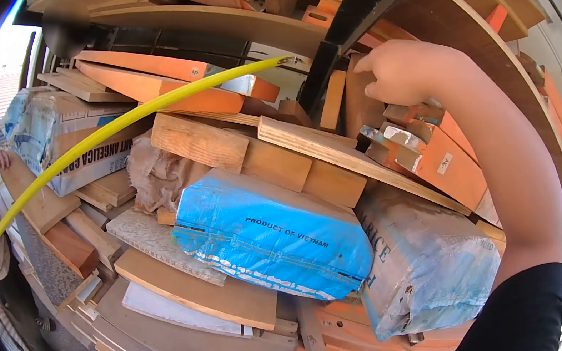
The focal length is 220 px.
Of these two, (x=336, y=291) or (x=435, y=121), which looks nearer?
(x=435, y=121)

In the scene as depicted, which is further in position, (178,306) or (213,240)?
(178,306)

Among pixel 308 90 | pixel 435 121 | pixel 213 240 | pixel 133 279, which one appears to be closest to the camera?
pixel 435 121

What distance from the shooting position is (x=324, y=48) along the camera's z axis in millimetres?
480

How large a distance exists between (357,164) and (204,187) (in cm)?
21.4

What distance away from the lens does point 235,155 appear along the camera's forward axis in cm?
35.1

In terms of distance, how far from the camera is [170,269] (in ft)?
1.23

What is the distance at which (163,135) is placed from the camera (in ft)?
1.15

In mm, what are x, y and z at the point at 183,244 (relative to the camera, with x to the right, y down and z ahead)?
(-157, 107, 315)

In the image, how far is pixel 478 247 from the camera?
0.808 feet

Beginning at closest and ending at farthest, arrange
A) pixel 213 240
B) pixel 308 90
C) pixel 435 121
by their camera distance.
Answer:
pixel 435 121, pixel 213 240, pixel 308 90

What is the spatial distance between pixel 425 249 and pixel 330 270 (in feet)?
0.54

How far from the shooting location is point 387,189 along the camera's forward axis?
1.388 ft

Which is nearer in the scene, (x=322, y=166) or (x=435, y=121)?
(x=435, y=121)

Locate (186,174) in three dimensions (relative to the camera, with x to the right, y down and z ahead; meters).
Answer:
(-0.225, -0.004, 0.486)

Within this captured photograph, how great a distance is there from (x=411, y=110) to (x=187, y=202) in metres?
0.37

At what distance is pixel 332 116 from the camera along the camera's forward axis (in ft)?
1.67

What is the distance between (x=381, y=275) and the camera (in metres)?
0.30

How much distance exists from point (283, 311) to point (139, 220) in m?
0.43

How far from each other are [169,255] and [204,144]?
234 mm

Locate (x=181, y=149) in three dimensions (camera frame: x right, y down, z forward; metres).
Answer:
(-0.174, -0.046, 0.356)

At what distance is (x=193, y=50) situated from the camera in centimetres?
71.0

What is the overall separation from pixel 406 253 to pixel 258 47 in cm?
76.5
